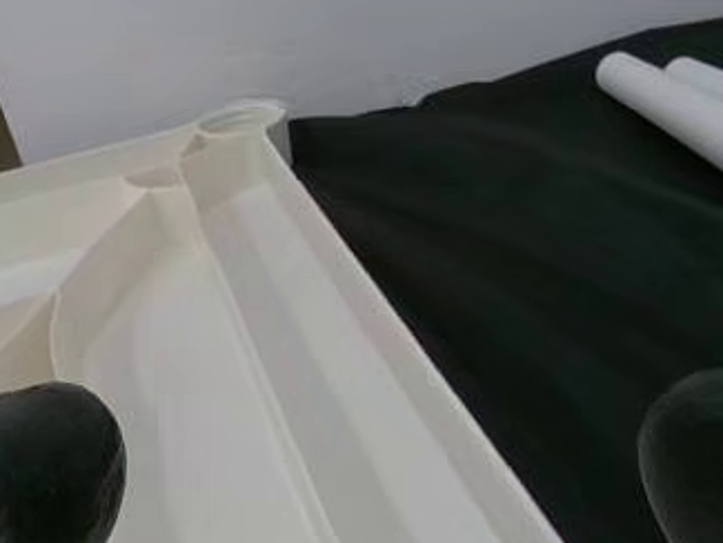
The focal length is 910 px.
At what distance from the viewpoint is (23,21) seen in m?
0.524

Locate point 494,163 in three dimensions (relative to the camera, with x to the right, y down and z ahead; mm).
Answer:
(68, -54, 477)

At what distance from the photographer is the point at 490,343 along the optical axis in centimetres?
33.9

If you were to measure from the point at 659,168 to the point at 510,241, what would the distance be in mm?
102

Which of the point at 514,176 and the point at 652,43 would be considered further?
the point at 652,43

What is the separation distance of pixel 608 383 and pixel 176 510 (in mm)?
149

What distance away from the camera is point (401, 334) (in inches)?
11.84

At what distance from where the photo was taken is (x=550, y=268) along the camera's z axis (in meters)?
0.376

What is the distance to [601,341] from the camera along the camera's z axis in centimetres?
32.7

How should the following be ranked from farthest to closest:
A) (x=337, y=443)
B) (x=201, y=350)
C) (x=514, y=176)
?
(x=514, y=176) > (x=201, y=350) > (x=337, y=443)

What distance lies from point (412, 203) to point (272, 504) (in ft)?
0.782

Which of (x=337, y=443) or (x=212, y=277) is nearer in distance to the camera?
(x=337, y=443)

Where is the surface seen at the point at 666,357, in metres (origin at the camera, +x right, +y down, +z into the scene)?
(0.103, 0.030, 0.311)

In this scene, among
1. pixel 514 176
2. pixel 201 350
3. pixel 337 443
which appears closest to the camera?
pixel 337 443

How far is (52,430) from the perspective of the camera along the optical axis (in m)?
0.084

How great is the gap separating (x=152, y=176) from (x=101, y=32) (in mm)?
121

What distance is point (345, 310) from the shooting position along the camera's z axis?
12.80 inches

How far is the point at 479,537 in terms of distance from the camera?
22.0 cm

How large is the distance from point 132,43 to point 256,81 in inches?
3.17

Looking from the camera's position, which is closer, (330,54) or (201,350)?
(201,350)

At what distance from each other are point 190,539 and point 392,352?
9.0 centimetres

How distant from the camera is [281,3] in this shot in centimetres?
56.6

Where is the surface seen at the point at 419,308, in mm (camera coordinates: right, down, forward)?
(24, 16, 370)
